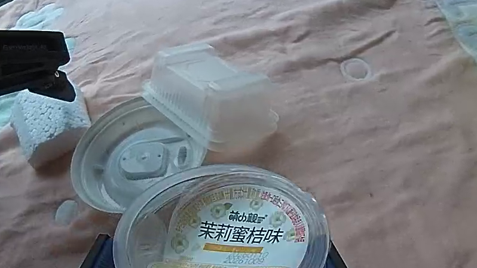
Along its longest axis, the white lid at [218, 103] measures 9.1 cm.
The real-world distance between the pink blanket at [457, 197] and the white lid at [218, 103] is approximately 15.4 cm.
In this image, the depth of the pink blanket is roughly 18.1 cm.
